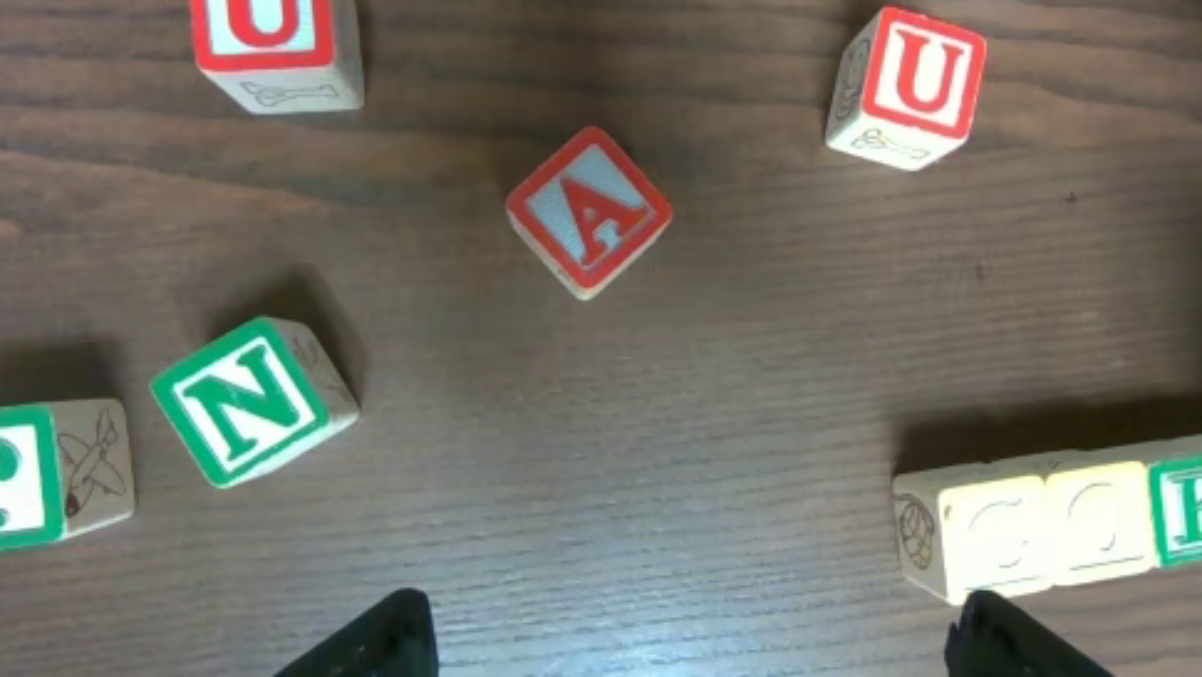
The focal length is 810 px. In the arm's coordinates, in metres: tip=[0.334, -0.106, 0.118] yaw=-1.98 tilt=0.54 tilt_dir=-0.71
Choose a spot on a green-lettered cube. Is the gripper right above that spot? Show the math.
Green-lettered cube: pixel (13, 472)
Where the gripper would land: (599, 501)
Offset right in the picture ≈ -0.128 m
Offset up in the picture ≈ 0.011 m
Picture right, in the arm's axes = (cos(yaw), sin(yaw)) = (cos(-1.98), sin(-1.98)) = (-0.398, -0.917)
Picture up, in the arm's axes = (-sin(yaw), cos(yaw)) = (0.917, -0.398)
Move = offset right * picture right + offset up * picture up = -0.128 * (-0.398, -0.917) + 0.011 * (0.917, -0.398) = (0.061, 0.113) m
New position = tip + move = (0.334, -0.106) + (0.061, 0.113) = (0.395, 0.007) m
Distance to move = sqrt(0.061^2 + 0.113^2) = 0.128 m
Lined up (within 0.02 m)? 0.128 >= 0.02, so no
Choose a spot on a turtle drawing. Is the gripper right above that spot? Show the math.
Turtle drawing: pixel (95, 474)
Where the gripper would land: (599, 501)
Offset right in the picture ≈ -0.119 m
Offset up in the picture ≈ 0.010 m
Picture right, in the arm's axes = (cos(yaw), sin(yaw)) = (cos(-1.98), sin(-1.98)) = (-0.398, -0.917)
Picture up, in the arm's axes = (-sin(yaw), cos(yaw)) = (0.917, -0.398)
Move = offset right * picture right + offset up * picture up = -0.119 * (-0.398, -0.917) + 0.010 * (0.917, -0.398) = (0.057, 0.105) m
New position = tip + move = (0.334, -0.106) + (0.057, 0.105) = (0.391, -0.001) m
Distance to move = sqrt(0.057^2 + 0.105^2) = 0.119 m
Lined up (within 0.02 m)? 0.119 >= 0.02, so no
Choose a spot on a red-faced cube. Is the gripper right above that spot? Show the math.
Red-faced cube: pixel (591, 212)
Where the gripper would land: (599, 501)
Offset right in the picture ≈ -0.005 m
Offset up in the picture ≈ 0.073 m
Picture right, in the arm's axes = (cos(yaw), sin(yaw)) = (cos(-1.98), sin(-1.98)) = (-0.398, -0.917)
Picture up, in the arm's axes = (-sin(yaw), cos(yaw)) = (0.917, -0.398)
Move = offset right * picture right + offset up * picture up = -0.005 * (-0.398, -0.917) + 0.073 * (0.917, -0.398) = (0.069, -0.024) m
New position = tip + move = (0.334, -0.106) + (0.069, -0.024) = (0.403, -0.130) m
Distance to move = sqrt(0.069^2 + (-0.024)^2) = 0.073 m
Lined up (within 0.02 m)? 0.073 >= 0.02, so no
